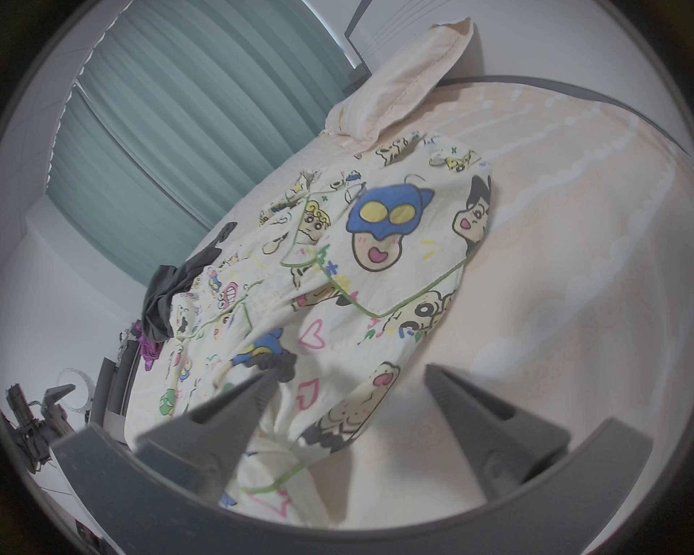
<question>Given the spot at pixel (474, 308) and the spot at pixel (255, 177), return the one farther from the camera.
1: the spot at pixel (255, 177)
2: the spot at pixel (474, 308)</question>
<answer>1</answer>
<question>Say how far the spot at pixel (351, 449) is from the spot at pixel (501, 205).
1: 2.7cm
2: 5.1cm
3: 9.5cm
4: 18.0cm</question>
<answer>4</answer>
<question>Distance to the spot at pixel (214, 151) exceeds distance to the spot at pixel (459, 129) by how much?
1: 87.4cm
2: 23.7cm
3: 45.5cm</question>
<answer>1</answer>
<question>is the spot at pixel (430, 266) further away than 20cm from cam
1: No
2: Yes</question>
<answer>1</answer>
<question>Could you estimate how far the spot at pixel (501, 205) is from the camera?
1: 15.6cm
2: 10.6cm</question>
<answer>2</answer>
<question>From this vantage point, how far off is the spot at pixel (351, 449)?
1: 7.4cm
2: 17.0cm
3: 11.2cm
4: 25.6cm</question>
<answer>1</answer>
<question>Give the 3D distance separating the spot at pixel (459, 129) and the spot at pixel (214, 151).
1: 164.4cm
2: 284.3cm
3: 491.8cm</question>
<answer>1</answer>
